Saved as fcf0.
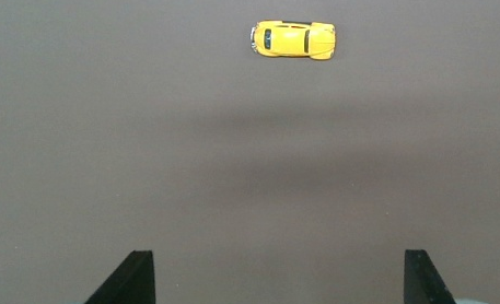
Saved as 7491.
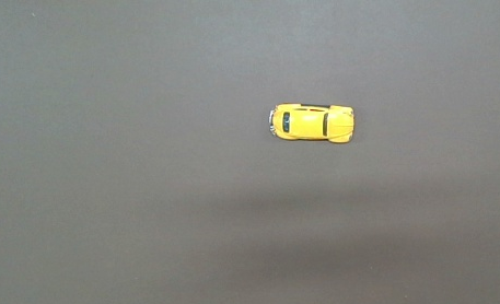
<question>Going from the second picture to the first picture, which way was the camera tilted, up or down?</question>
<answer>down</answer>
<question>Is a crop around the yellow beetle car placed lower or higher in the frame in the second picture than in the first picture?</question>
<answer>lower</answer>
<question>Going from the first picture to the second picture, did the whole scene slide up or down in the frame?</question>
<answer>down</answer>
